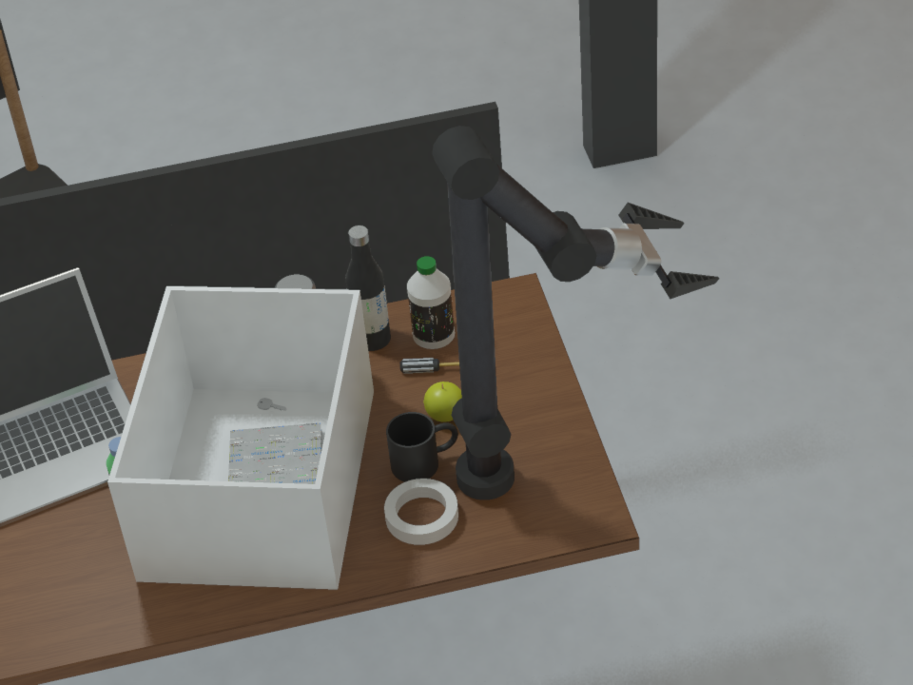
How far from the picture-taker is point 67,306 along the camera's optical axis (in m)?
3.16

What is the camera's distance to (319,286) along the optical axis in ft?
11.88

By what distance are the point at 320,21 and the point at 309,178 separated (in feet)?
6.96

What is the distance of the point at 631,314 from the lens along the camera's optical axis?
4.56m

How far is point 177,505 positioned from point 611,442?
166.7 cm

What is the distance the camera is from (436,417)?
10.085ft

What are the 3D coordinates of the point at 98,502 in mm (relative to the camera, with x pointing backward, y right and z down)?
(-3029, -546, 245)

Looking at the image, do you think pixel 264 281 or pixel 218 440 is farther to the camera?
pixel 264 281

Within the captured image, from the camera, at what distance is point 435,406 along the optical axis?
306.4cm

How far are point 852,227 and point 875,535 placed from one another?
3.116 ft

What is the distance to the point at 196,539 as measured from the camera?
111.39 inches

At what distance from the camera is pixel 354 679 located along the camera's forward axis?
3880 mm

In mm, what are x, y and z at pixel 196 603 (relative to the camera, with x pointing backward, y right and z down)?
(-2876, -377, 378)

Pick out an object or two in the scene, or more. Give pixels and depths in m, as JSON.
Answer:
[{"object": "screwdriver", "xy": [423, 365], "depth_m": 3.167}]

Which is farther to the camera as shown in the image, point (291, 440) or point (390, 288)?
point (390, 288)

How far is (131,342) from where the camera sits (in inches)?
142.11

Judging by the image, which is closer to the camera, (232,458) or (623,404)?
(232,458)

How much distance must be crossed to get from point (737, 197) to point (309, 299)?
2.04m
